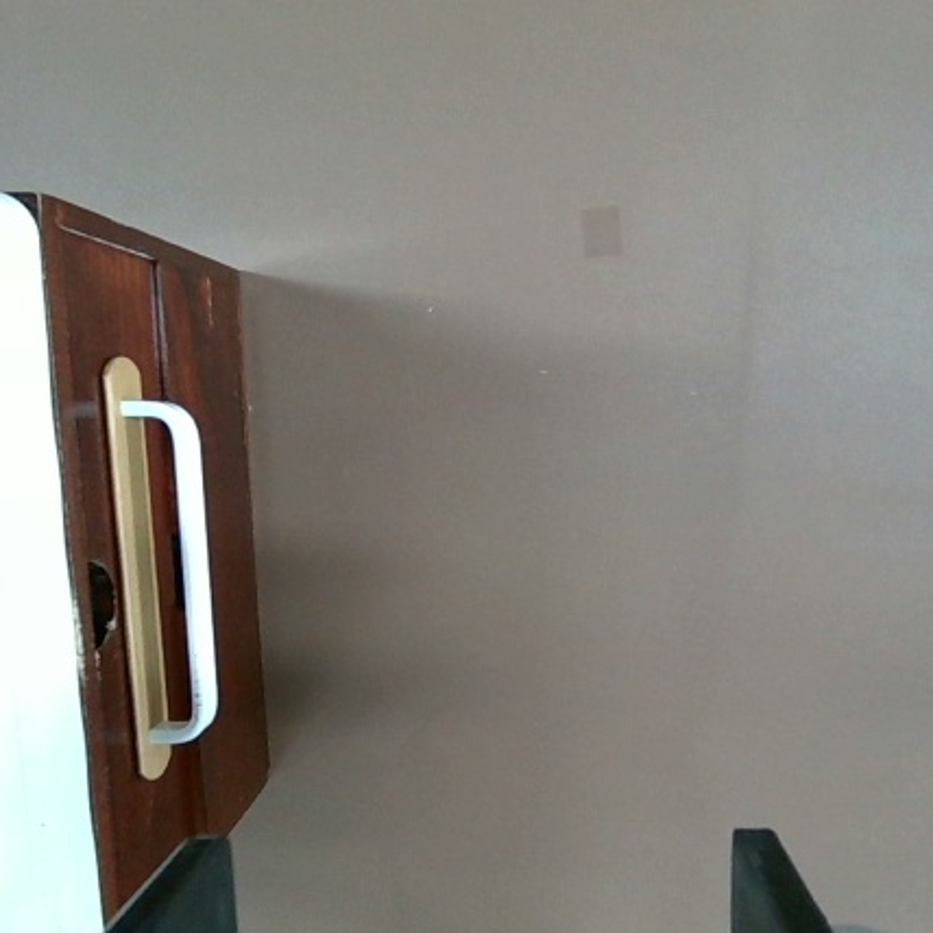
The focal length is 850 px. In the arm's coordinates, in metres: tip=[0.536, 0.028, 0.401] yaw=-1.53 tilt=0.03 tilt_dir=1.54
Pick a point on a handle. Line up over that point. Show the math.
Handle: at (192, 572)
Spot straight below the gripper: (538, 515)
Gap right in the image ≈ -0.168 m
Gap up in the image ≈ -0.007 m
Image right, in the arm's axes = (cos(yaw), sin(yaw)) = (cos(-1.53), sin(-1.53)) = (0.041, -0.999)
Image up, in the arm's axes = (-sin(yaw), cos(yaw)) = (0.999, 0.041)
Move = gap right × image right + gap up × image up = -0.168 × (0.041, -0.999) + (-0.007) × (0.999, 0.041) = (-0.014, 0.168) m
Goal = tip + move = (0.536, 0.028) + (-0.014, 0.168) = (0.522, 0.196) m
Distance to move = √((-0.014)² + 0.168²) = 0.169 m
Already lined up (within 0.02 m)? 0.169 ≥ 0.02, so no
